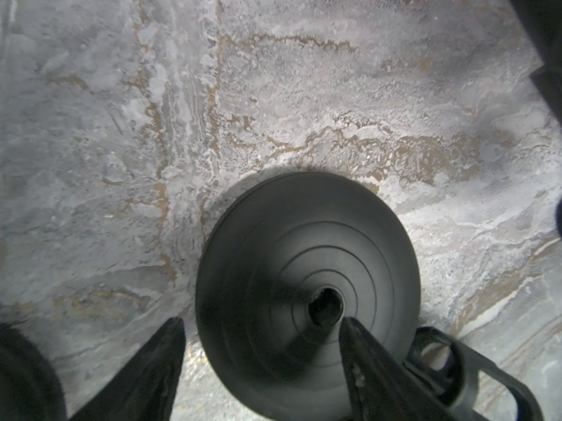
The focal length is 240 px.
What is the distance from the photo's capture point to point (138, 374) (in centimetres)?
6.5

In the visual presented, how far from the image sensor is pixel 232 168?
0.12 m

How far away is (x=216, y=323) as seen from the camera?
0.10 m

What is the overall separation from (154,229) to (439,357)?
0.17m

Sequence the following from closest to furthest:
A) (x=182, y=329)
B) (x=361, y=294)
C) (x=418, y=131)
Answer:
(x=182, y=329)
(x=361, y=294)
(x=418, y=131)

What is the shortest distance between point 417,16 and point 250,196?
0.14m

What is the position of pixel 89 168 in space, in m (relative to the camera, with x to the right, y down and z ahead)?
(-0.089, -0.018, 0.101)

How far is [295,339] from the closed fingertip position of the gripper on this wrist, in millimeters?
20

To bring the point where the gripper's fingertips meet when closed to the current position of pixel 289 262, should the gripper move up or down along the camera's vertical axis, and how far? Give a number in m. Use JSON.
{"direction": "up", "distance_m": 0.024}

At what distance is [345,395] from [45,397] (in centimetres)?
13.0

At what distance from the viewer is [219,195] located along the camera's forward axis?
0.12m

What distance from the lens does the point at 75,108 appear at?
0.10m

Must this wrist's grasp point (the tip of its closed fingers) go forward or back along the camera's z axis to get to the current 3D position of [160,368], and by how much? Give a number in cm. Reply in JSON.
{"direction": "back", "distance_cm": 2.1}

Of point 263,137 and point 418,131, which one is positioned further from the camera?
point 418,131

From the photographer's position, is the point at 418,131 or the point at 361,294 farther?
the point at 418,131

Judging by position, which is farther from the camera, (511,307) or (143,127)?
(511,307)

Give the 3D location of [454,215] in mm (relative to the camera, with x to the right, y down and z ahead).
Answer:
(101, 2, 147)

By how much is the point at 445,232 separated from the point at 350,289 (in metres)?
0.07

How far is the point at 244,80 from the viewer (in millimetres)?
116

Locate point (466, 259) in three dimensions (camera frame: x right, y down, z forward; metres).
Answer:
(0.110, 0.027, 0.150)

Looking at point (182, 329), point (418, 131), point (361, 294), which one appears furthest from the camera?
point (418, 131)

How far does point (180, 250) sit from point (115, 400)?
6.1 cm

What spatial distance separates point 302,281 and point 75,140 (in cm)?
12.0

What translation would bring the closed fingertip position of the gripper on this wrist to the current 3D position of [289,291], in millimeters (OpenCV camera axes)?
(11, -12, 11)

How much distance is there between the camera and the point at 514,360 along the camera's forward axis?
0.528ft

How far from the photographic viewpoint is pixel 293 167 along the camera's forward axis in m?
0.12

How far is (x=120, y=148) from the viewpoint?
104mm
